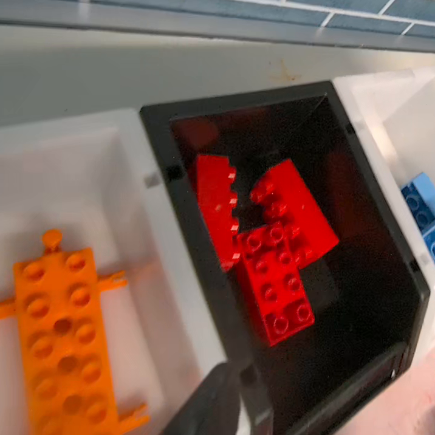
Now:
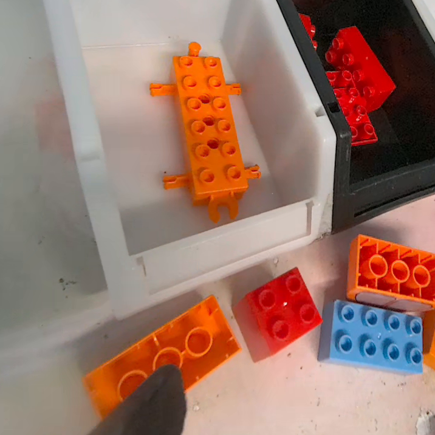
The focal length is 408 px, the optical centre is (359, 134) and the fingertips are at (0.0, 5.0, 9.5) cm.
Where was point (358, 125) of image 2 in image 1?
[288, 311]
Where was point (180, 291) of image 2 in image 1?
out of view
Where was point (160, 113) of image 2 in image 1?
out of view
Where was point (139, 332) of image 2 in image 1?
out of view
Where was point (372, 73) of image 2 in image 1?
[309, 227]
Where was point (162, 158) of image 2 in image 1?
out of view
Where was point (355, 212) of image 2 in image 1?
out of view
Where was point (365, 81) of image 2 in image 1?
[299, 239]
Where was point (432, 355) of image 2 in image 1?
out of view
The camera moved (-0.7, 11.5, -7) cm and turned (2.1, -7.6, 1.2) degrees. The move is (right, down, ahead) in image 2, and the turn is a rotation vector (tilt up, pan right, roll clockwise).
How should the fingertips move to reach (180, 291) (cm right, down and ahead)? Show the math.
In image 1: out of view, so can't triangulate
Estimated depth ≈ 20.5 cm
Right of the camera ≈ -9.0 cm
Down from the camera ≈ 7.3 cm
From the fingertips = (right, down, depth) - fingertips = (-9.0, 7.3, 20.5) - (0.0, 5.0, 9.5) = (-9.0, 2.3, 11.0) cm
Between the fingers? no
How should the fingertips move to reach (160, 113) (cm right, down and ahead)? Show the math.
In image 1: out of view, so can't triangulate
Estimated depth ≈ 27.4 cm
Right of the camera = (x - centre x) * depth / focal length = (160 - 359) * 27.4 / 408 = -13.4 cm
Down from the camera = (y - centre y) * depth / focal length = (113 - 134) * 27.4 / 408 = -1.4 cm
From the fingertips = (right, down, depth) - fingertips = (-13.4, -1.4, 27.4) - (0.0, 5.0, 9.5) = (-13.4, -6.4, 17.9) cm
Between the fingers? no
